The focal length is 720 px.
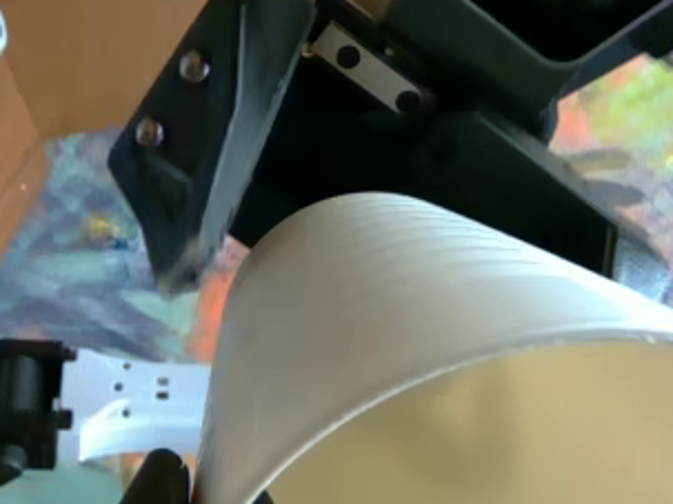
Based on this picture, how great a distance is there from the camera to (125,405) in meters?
0.448

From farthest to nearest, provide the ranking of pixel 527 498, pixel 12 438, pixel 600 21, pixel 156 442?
pixel 156 442 → pixel 12 438 → pixel 600 21 → pixel 527 498

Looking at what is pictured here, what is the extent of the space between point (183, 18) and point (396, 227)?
2.668 feet

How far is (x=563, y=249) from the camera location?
0.202 metres

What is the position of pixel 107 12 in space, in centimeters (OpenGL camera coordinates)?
(-27.9, 29.5, -84.1)

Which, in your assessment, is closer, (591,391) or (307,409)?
(307,409)

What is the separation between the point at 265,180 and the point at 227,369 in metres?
0.106

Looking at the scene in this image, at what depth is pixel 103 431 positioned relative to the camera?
0.436m

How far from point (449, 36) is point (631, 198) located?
2.926 feet

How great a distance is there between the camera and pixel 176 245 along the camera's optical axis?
0.131 meters

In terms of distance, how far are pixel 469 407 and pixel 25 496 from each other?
1251 mm

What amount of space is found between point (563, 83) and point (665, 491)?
107mm

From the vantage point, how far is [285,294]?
0.111 meters

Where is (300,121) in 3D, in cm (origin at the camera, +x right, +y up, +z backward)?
(-1.1, 3.7, -20.4)

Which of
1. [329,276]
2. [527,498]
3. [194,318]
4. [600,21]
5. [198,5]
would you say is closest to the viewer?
[329,276]

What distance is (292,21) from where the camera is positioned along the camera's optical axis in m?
0.161

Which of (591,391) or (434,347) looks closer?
(434,347)

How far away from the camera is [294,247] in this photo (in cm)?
12.9

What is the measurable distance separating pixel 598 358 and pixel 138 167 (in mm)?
104

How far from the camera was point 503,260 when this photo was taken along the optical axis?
0.327 feet

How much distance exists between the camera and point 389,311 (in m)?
0.088

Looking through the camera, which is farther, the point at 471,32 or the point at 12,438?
the point at 12,438

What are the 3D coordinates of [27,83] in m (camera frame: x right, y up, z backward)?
(-0.399, 0.220, -0.877)
